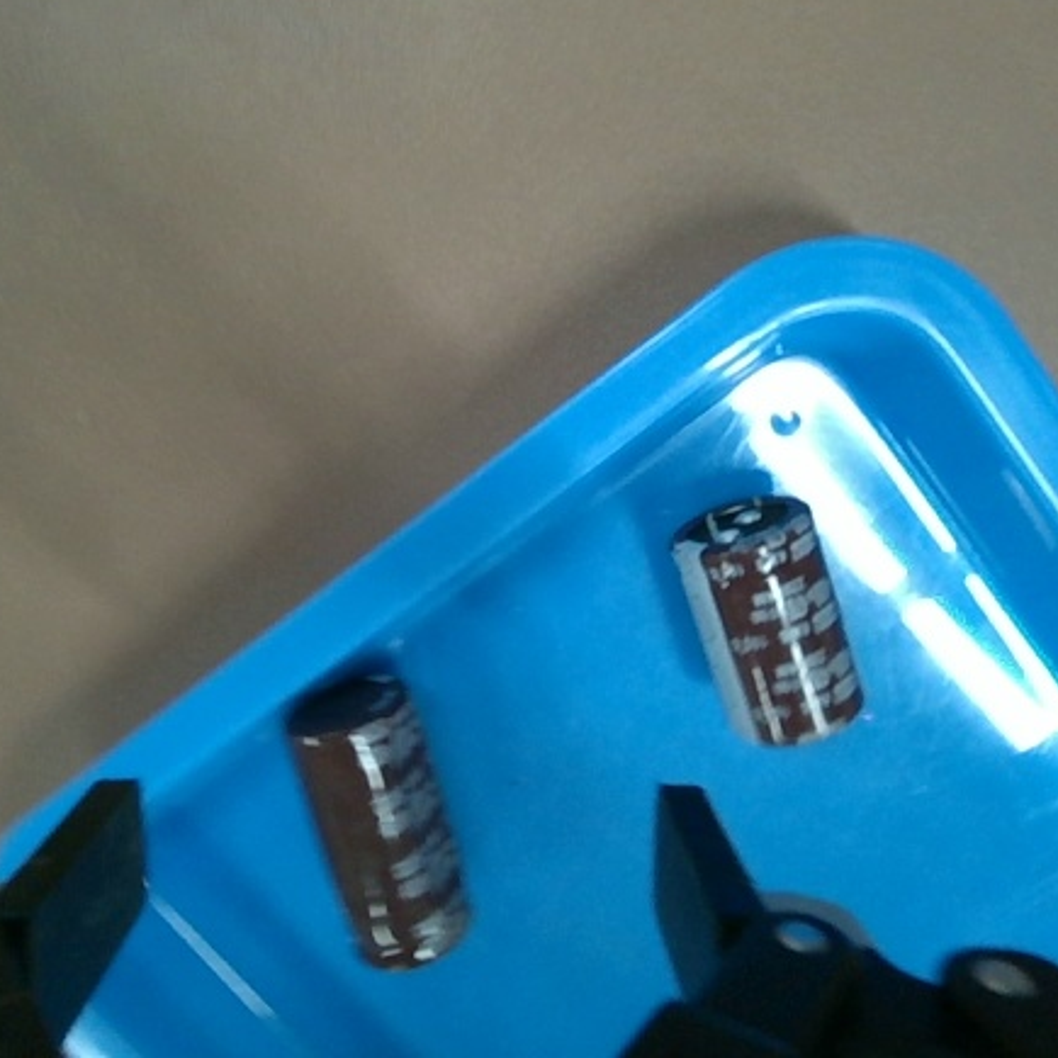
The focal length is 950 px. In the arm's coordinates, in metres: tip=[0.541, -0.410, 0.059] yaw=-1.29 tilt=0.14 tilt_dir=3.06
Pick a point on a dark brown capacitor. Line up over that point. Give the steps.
Dark brown capacitor: at (356, 735)
Where the gripper would land: (423, 708)
Offset right in the picture ≈ -0.014 m
Offset up in the picture ≈ 0.000 m
Picture right, in the arm's axes = (cos(yaw), sin(yaw)) = (cos(-1.29), sin(-1.29)) = (0.277, -0.961)
Picture up, in the arm's axes = (-sin(yaw), cos(yaw)) = (0.961, 0.277)
Move = offset right × picture right + offset up × picture up = -0.014 × (0.277, -0.961) + 0.000 × (0.961, 0.277) = (-0.004, 0.013) m
Goal = tip + move = (0.541, -0.410) + (-0.004, 0.013) = (0.537, -0.397) m
Length of the move = √((-0.004)² + 0.013²) = 0.014 m
Lined up before the move (within 0.02 m)? 0.014 < 0.02, so yes
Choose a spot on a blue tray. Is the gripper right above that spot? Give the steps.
Blue tray: at (1020, 796)
Where the gripper would land: (423, 708)
Offset right in the picture ≈ 0.142 m
Offset up in the picture ≈ -0.027 m
Picture right, in the arm's axes = (cos(yaw), sin(yaw)) = (cos(-1.29), sin(-1.29)) = (0.277, -0.961)
Picture up, in the arm's axes = (-sin(yaw), cos(yaw)) = (0.961, 0.277)
Move = offset right × picture right + offset up × picture up = 0.142 × (0.277, -0.961) + (-0.027) × (0.961, 0.277) = (0.013, -0.144) m
Goal = tip + move = (0.541, -0.410) + (0.013, -0.144) = (0.554, -0.554) m
Length of the move = √(0.013² + (-0.144)²) = 0.145 m
Lined up (within 0.02 m)? 0.145 ≥ 0.02, so no
